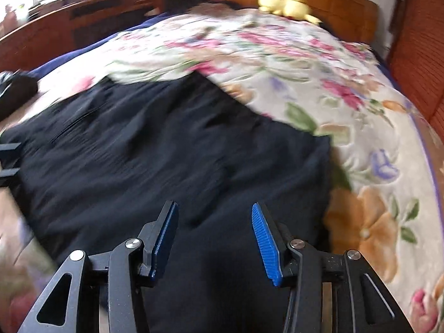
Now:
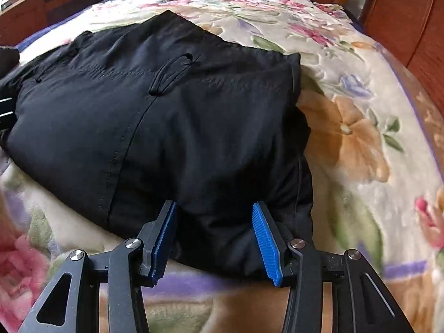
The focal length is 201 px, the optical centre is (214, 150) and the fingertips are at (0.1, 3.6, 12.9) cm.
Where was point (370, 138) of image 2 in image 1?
[387, 236]
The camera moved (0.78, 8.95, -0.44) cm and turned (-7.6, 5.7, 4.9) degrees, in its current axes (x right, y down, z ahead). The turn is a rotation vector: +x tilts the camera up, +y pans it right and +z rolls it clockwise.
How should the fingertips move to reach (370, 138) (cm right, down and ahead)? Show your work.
In image 1: (387, 236)
Lens distortion: too large to triangulate
Estimated depth ≈ 20.8 cm
Right of the camera ≈ 20.9 cm
Down from the camera ≈ -1.6 cm
Offset = (right, down, depth) - fingertips = (20.9, -1.6, 20.8) - (0.1, 3.6, 12.9) = (20.8, -5.2, 7.9) cm
Between the fingers? no
